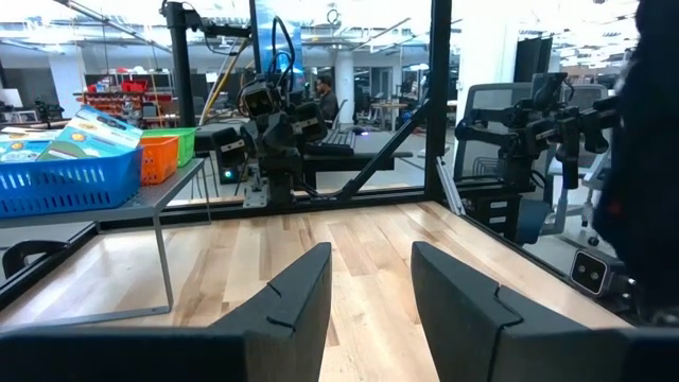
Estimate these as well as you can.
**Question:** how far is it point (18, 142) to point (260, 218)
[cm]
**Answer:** 42.3cm

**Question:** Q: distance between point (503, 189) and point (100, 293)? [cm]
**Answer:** 82.5cm

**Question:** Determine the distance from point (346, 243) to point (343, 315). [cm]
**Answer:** 20.6cm

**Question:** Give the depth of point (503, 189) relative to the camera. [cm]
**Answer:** 83.6cm

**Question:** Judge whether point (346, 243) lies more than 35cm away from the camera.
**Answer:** yes

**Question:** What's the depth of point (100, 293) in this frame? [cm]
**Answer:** 45.9cm

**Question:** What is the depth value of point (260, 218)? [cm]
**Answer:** 73.6cm

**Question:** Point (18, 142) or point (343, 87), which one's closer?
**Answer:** point (18, 142)

